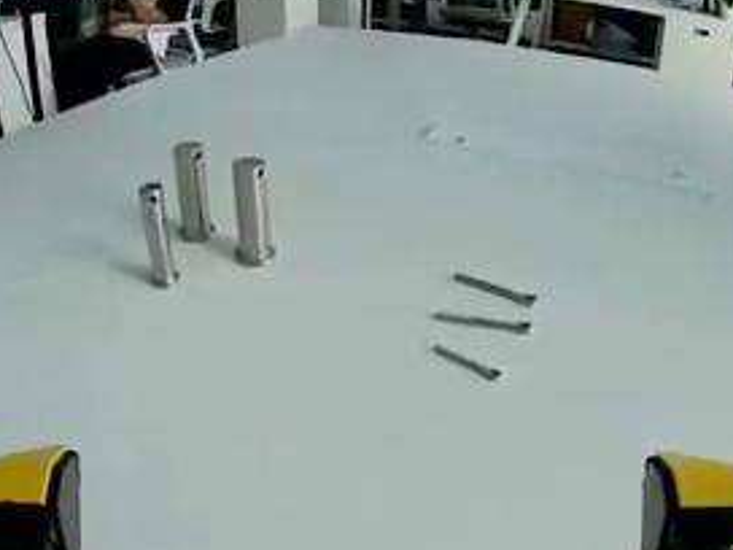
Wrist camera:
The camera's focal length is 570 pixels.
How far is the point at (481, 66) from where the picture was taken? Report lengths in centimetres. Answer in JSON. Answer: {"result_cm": 86.1}
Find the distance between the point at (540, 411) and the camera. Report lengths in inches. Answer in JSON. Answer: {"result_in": 9.9}
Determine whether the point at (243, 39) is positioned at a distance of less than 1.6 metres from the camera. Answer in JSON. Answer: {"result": false}
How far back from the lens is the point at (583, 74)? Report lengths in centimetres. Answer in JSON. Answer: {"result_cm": 85.3}
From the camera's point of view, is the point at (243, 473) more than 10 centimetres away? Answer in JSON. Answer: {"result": true}
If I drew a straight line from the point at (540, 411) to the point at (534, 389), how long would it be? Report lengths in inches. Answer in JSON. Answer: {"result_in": 0.6}
